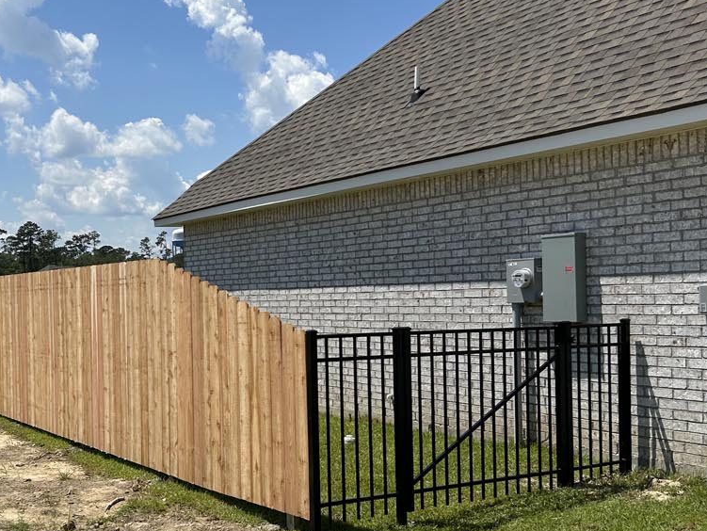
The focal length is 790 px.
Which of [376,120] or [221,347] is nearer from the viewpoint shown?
[221,347]

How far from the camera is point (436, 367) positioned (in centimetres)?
1005

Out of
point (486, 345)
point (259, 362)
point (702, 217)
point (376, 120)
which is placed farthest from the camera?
point (376, 120)

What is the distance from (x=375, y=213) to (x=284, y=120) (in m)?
4.50

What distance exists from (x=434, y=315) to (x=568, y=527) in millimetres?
4181

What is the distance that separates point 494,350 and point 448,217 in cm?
330

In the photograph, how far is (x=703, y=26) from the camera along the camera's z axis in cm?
807

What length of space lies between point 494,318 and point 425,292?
1.07m

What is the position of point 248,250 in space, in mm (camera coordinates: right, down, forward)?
(-1755, -235, 12986)

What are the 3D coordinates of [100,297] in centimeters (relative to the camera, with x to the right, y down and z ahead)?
(-291, 36, 883)

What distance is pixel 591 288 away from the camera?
27.1 feet

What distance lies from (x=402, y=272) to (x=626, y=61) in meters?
3.51

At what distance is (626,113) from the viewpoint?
24.9 ft

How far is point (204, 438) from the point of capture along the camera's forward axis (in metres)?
7.05

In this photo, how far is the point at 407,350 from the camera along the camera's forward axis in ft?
19.7

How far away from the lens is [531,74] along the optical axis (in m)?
9.53

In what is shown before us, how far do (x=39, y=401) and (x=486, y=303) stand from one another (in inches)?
245

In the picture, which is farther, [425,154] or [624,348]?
[425,154]

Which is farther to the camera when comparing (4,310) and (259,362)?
(4,310)

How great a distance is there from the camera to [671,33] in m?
8.33

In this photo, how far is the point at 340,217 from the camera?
440 inches

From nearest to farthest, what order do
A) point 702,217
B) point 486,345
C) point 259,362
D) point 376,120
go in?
point 259,362, point 702,217, point 486,345, point 376,120

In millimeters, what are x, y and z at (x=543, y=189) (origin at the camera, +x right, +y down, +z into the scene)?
(1974, -786, 8672)
